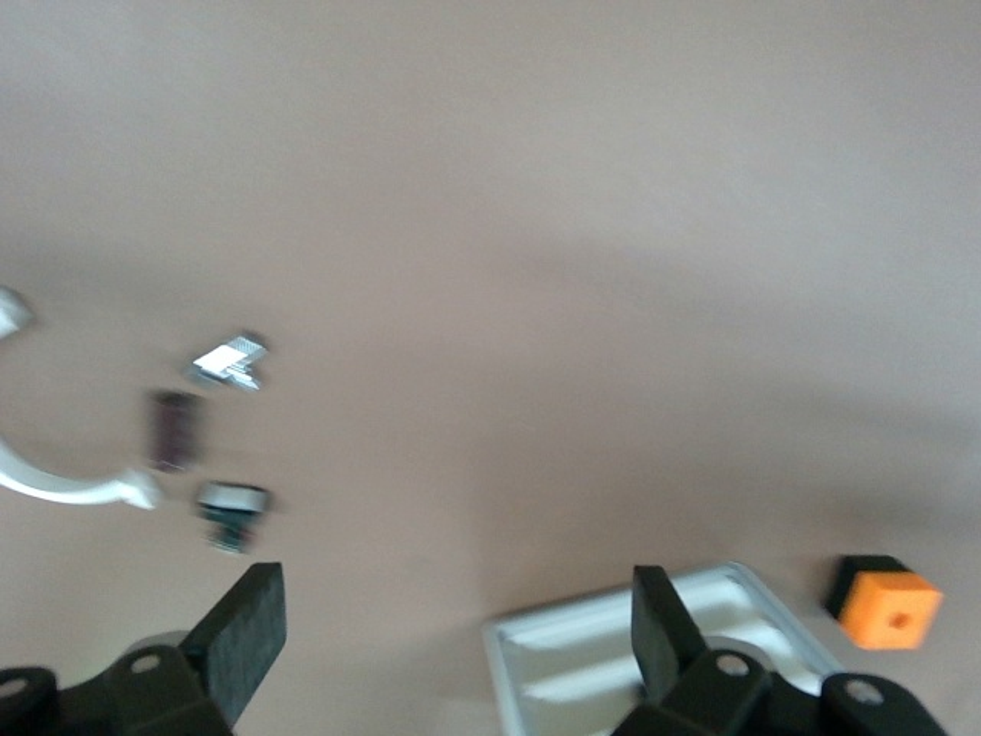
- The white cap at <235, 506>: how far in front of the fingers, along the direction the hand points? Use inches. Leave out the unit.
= 13.0
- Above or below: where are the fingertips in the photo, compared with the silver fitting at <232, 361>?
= below
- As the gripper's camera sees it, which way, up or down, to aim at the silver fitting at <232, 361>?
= up
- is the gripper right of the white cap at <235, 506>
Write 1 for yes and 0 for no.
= 1
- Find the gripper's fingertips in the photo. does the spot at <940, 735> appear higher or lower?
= lower
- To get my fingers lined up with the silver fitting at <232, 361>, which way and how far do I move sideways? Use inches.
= 7.9 to the left
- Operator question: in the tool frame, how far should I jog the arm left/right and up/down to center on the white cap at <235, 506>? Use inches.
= 8.3 to the left / 3.1 down
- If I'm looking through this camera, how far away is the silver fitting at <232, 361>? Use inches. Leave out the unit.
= 18.6
